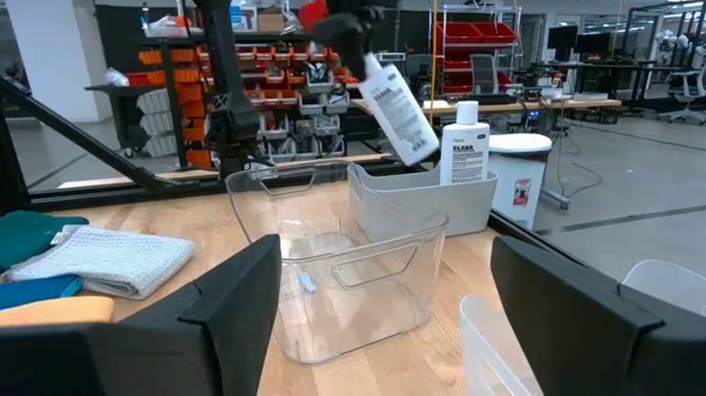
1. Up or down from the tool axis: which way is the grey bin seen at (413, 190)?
In the gripper's own frame, pointing straight at the grey bin seen at (413, 190) requires the gripper to move down.
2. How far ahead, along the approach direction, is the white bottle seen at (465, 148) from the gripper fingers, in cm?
Still 40.8 centimeters.
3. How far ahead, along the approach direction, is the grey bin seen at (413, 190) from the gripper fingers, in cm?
Still 37.2 centimeters.
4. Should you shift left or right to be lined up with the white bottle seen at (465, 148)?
Right, judging by the image.
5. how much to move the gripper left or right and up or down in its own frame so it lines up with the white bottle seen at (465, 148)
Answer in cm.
Move 13.8 centimeters to the right and 7.9 centimeters down.
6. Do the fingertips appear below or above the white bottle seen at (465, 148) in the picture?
In the picture, the fingertips are below the white bottle seen at (465, 148).
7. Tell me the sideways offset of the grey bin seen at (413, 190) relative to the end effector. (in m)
Around 0.065 meters to the right.
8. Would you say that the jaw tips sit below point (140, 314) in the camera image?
No.
